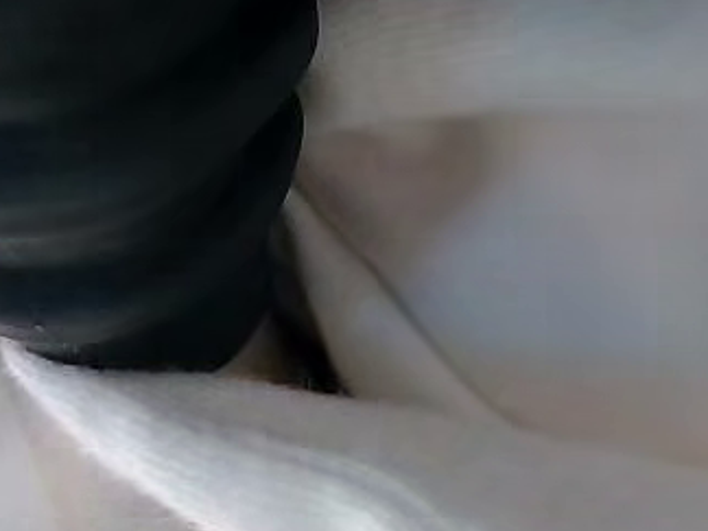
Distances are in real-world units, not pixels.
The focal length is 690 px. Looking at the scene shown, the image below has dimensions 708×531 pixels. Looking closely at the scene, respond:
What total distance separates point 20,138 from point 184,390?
0.03 m

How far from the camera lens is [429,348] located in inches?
3.31

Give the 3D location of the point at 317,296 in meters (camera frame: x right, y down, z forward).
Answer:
(-0.004, 0.004, 0.085)

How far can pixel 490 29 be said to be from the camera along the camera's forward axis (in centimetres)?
6.9

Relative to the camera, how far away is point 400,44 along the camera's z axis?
0.07 metres

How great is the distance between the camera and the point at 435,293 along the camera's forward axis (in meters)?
0.09

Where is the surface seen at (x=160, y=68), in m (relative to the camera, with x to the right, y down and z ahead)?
(-0.016, -0.016, 0.061)

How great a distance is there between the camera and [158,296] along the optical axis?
0.07 metres

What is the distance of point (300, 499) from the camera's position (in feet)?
0.21

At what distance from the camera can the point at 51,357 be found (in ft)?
0.23

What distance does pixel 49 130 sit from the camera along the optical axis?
0.193 ft

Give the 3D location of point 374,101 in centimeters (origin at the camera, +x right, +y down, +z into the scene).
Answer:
(0.2, -1.7, 7.7)

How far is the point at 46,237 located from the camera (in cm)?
6.1
